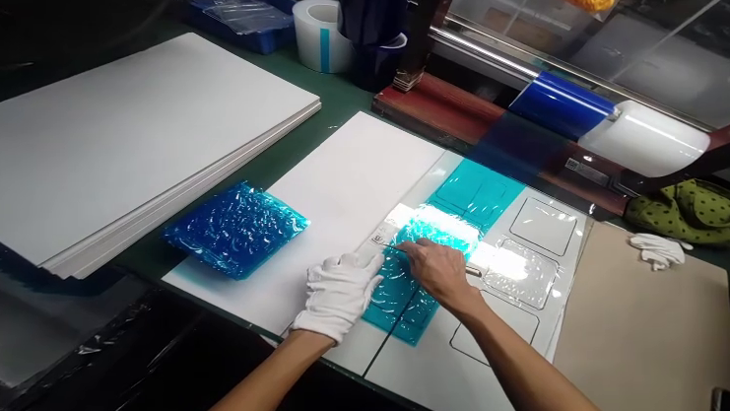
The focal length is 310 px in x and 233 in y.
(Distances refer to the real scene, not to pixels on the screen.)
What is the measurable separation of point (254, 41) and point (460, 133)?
503 millimetres

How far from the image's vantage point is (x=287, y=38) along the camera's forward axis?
679mm

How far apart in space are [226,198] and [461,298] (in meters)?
0.366

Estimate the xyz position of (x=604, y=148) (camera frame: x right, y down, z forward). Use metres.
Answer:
(0.386, -0.120, 0.431)

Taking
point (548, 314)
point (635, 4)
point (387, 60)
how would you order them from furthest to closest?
point (387, 60), point (548, 314), point (635, 4)

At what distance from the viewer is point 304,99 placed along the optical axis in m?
0.578

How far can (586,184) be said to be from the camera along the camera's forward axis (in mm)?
554

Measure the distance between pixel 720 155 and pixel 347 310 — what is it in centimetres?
60.8

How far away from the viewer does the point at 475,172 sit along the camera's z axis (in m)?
0.562

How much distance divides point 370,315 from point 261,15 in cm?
76.4

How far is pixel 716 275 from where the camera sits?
54.4 cm

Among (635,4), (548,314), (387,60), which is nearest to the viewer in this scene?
(635,4)

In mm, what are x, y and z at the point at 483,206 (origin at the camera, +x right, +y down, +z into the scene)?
(224, 4, 554)

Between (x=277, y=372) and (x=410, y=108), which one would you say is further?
(x=410, y=108)

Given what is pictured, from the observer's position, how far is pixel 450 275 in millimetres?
392

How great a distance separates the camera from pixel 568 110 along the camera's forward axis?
435mm

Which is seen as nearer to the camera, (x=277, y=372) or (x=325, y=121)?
(x=277, y=372)

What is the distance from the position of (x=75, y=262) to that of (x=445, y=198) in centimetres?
53.3

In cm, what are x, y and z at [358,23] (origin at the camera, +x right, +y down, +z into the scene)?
(-1.4, -43.3, 50.9)

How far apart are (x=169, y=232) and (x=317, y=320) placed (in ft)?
0.829

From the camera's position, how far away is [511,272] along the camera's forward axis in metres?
1.281

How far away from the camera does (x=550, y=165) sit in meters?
0.533
